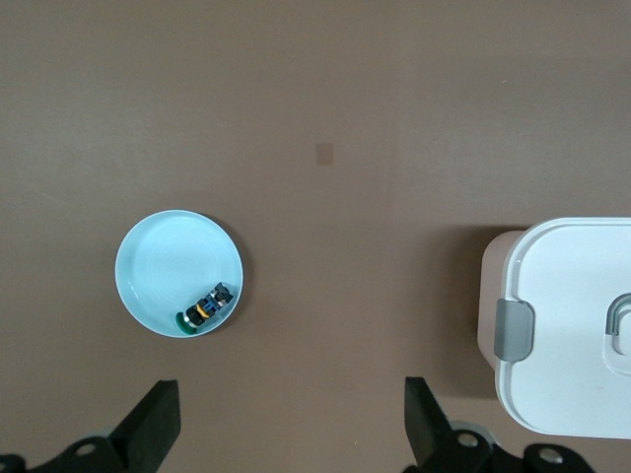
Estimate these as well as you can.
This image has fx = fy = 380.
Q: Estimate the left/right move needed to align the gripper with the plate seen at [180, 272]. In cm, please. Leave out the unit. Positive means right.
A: -19.3
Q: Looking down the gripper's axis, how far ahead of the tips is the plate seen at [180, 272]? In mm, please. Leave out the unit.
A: 396
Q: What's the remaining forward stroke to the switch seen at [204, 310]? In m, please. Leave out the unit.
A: 0.358
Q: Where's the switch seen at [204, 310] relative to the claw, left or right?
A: left
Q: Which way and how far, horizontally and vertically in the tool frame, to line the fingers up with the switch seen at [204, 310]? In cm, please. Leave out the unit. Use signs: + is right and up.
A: [-14.8, -6.6]
